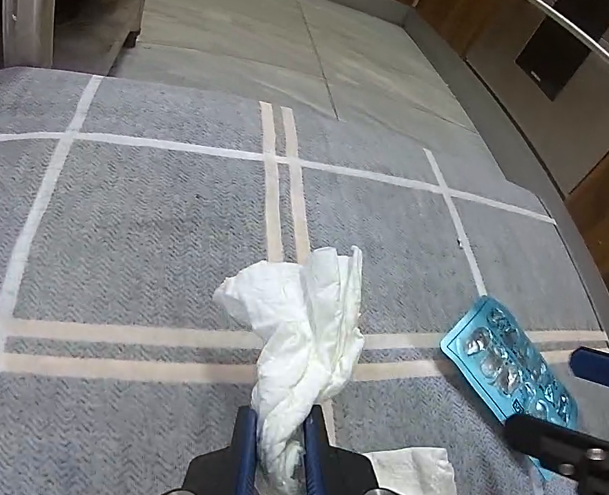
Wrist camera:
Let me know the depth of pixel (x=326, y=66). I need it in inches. 36.8 inches
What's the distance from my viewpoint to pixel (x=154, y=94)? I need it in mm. 247 millimeters
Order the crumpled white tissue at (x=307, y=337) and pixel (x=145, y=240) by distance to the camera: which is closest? The crumpled white tissue at (x=307, y=337)
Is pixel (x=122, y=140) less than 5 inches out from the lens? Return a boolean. False
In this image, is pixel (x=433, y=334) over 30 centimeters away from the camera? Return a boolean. False
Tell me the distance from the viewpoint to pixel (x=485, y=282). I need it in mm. 246 millimeters
